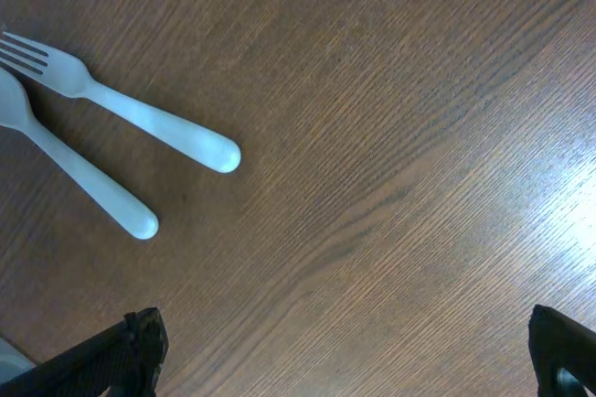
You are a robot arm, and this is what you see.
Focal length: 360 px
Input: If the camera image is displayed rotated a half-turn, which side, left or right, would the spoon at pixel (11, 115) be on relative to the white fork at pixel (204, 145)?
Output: right
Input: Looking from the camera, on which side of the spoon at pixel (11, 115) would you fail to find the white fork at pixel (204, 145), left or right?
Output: left
